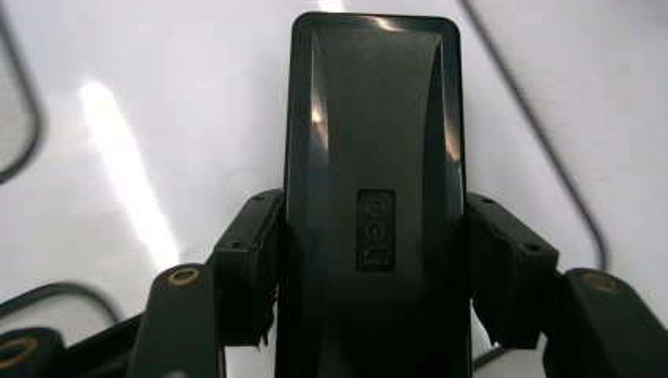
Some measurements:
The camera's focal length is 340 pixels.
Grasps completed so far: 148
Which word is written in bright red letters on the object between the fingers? The word is "deli", but its letters are dark rather than bright red.
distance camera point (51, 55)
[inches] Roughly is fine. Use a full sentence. Relative to the camera, point (51, 55) sits at a depth of 5 inches.
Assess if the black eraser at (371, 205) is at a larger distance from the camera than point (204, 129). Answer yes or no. no
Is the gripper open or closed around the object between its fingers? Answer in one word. Closed
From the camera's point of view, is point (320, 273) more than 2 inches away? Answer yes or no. yes
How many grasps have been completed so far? 148 grasps
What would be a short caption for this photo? Robot gripper with an object above a white surface
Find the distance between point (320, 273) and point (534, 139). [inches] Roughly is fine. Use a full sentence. The vector from point (320, 273) to point (534, 139) has a length of 4 inches.
